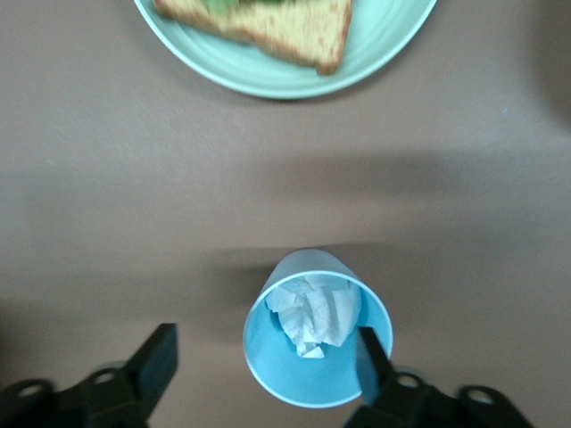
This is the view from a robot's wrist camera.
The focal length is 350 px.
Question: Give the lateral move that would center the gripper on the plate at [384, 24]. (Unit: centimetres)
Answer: right by 7.1 centimetres

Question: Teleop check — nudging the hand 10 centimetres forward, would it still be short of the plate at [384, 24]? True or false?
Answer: false

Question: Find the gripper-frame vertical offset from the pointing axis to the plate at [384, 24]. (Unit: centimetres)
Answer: up by 17.9 centimetres

